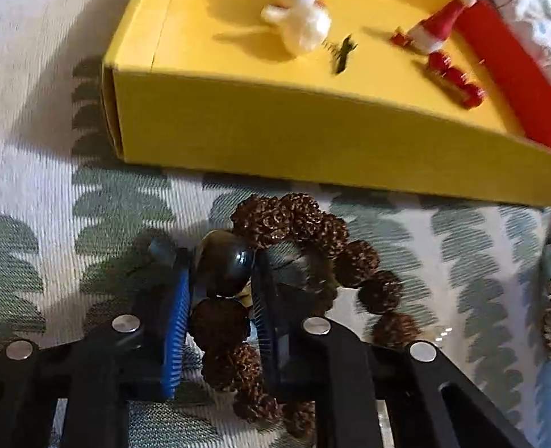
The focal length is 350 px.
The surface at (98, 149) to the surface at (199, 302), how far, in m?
0.089 m
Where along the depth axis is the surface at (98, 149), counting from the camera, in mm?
148 mm
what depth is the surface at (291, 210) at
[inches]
5.2 in
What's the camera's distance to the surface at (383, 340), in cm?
13.9 cm
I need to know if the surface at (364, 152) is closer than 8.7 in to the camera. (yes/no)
yes
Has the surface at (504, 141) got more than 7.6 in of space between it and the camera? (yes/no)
no
